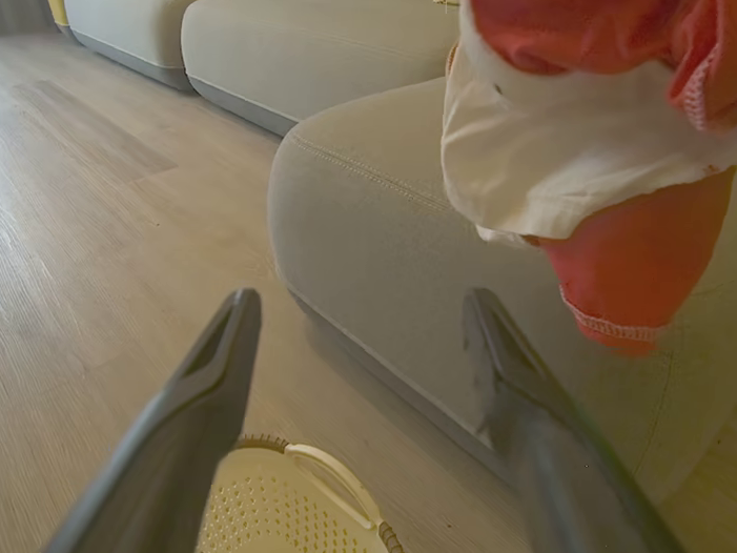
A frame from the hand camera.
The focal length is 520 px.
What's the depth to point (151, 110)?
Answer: 169.0 centimetres
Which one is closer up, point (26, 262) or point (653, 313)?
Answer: Point (653, 313)
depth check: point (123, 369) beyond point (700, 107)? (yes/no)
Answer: Yes
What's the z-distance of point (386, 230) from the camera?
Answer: 54.0 centimetres
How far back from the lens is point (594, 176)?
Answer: 20.1 centimetres
